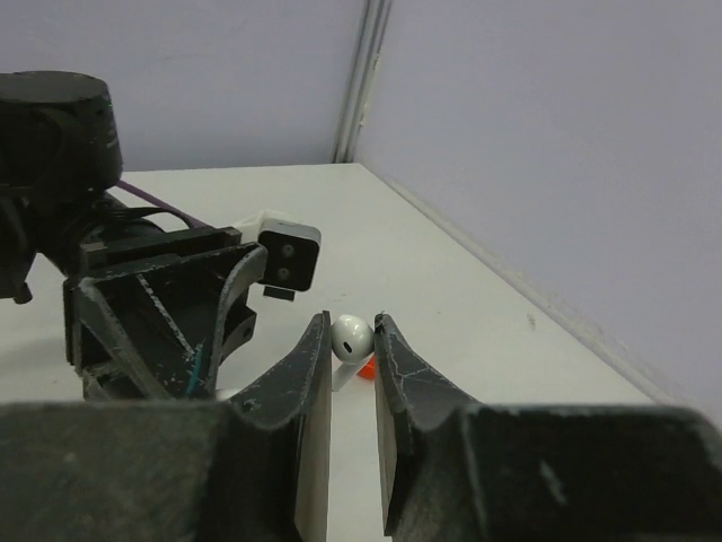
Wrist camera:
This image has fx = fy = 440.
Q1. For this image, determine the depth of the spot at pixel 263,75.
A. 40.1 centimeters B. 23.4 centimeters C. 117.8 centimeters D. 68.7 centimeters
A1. D

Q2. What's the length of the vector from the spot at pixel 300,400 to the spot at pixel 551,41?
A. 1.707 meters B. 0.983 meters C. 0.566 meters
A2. C

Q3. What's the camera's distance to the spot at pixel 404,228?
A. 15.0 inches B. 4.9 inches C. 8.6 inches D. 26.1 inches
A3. D

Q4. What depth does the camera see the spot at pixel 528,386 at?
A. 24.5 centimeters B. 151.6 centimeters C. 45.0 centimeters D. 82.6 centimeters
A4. C

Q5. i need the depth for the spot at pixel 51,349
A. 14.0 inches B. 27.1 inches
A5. A

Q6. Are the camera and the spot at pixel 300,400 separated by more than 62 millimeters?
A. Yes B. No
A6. A

